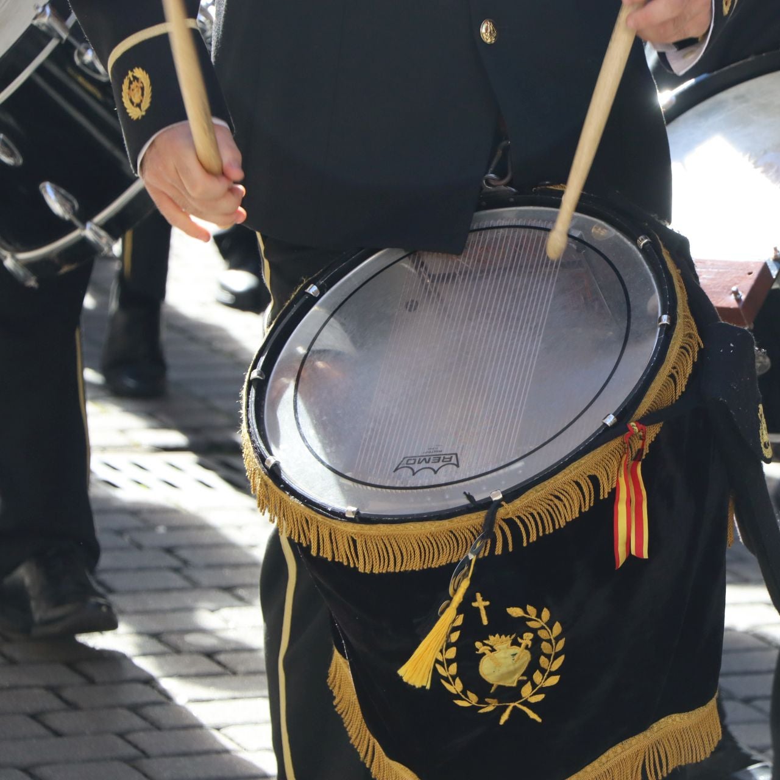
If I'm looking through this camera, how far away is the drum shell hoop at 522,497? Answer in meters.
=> Roughly 1.528 meters.
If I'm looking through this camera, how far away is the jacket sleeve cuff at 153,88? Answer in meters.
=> Roughly 1.722 meters.
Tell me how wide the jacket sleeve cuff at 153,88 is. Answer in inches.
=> Roughly 4.6 inches.
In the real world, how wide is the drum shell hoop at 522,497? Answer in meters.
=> Roughly 0.320 meters.
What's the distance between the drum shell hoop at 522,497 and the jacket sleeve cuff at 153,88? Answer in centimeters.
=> Roughly 46.6 centimeters.
